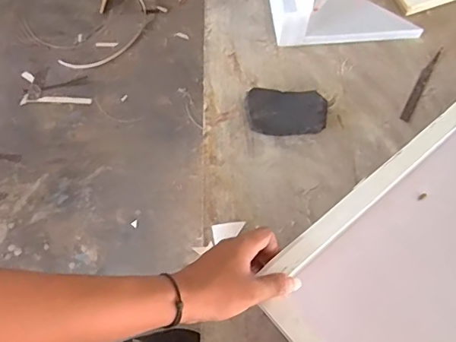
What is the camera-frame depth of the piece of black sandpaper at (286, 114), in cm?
61.7
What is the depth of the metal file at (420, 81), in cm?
65.1
